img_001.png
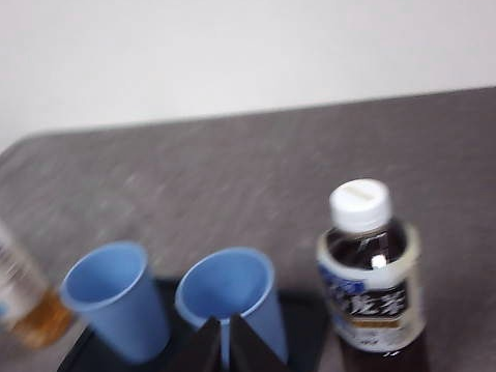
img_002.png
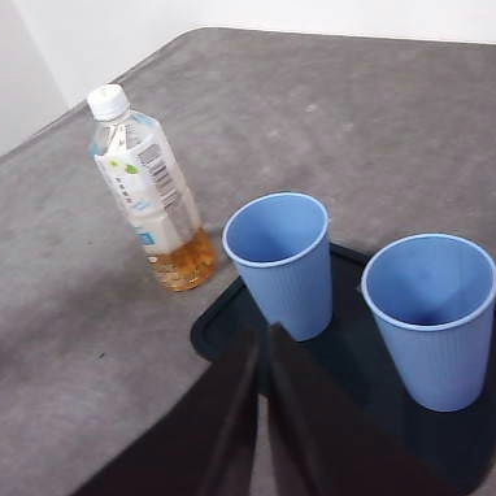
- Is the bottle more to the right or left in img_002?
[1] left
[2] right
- [1] left
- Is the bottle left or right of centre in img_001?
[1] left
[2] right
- [2] right
